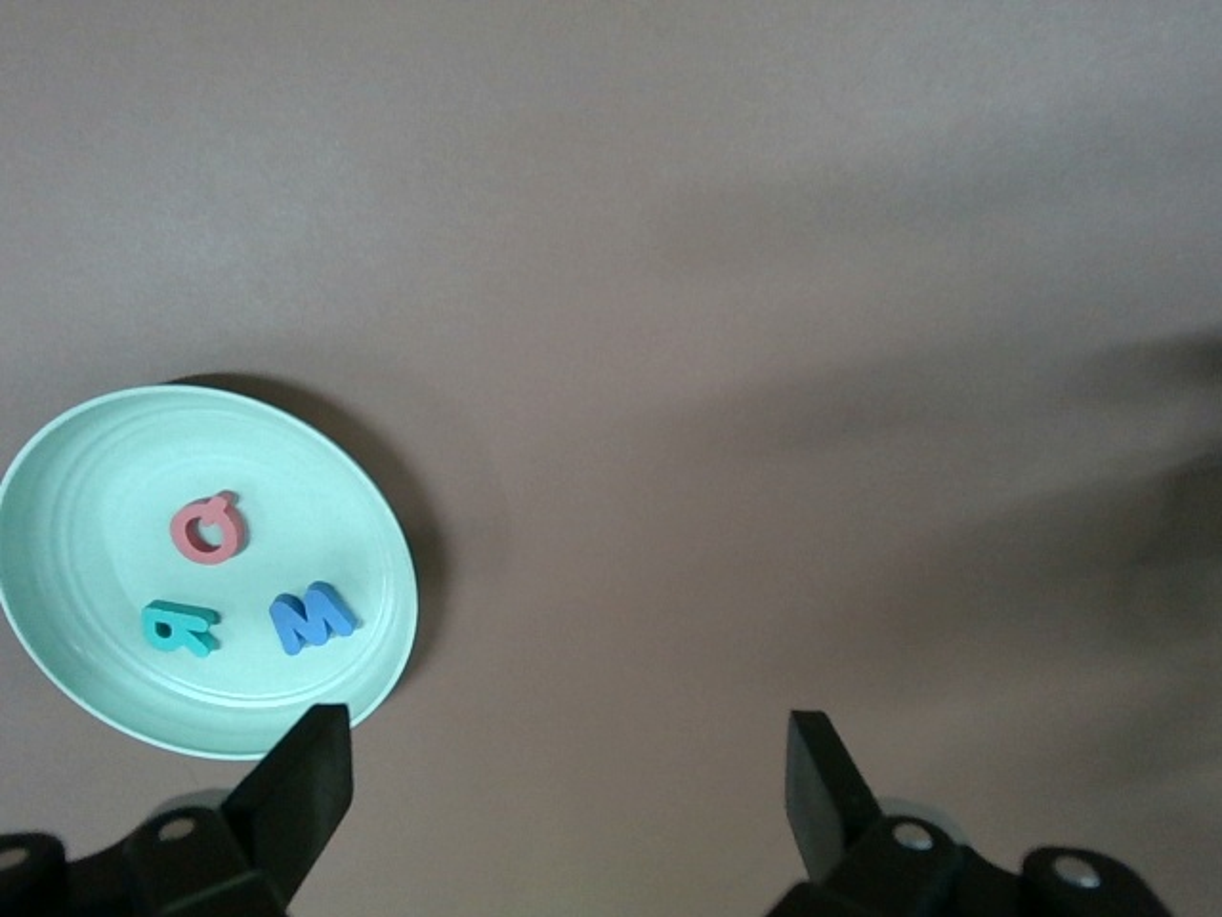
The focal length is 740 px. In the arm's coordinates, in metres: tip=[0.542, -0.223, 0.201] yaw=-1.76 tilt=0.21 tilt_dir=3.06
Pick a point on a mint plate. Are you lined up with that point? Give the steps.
Mint plate: pixel (88, 478)
Where the gripper would land: (585, 468)
Error right in the image ≈ -0.238 m
Error up in the image ≈ 0.002 m
Image right, in the arm's axes = (cos(yaw), sin(yaw)) = (cos(-1.76), sin(-1.76)) = (-0.188, -0.982)
Image up, in the arm's axes = (-sin(yaw), cos(yaw)) = (0.982, -0.188)
Move = error right * image right + error up * image up = -0.238 * (-0.188, -0.982) + 0.002 * (0.982, -0.188) = (0.047, 0.233) m
New position = tip + move = (0.542, -0.223) + (0.047, 0.233) = (0.589, 0.010) m
Length of the move = sqrt(0.047^2 + 0.233^2) = 0.238 m
Lined up (within 0.02 m)? 0.238 >= 0.02, so no
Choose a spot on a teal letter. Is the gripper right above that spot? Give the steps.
Teal letter: pixel (182, 625)
Where the gripper would land: (585, 468)
Error right in the image ≈ -0.207 m
Error up in the image ≈ -0.075 m
Image right, in the arm's axes = (cos(yaw), sin(yaw)) = (cos(-1.76), sin(-1.76)) = (-0.188, -0.982)
Image up, in the arm's axes = (-sin(yaw), cos(yaw)) = (0.982, -0.188)
Move = error right * image right + error up * image up = -0.207 * (-0.188, -0.982) + (-0.075) * (0.982, -0.188) = (-0.035, 0.217) m
New position = tip + move = (0.542, -0.223) + (-0.035, 0.217) = (0.507, -0.006) m
Length of the move = sqrt((-0.035)^2 + 0.217^2) = 0.220 m
Lined up (within 0.02 m)? 0.220 >= 0.02, so no
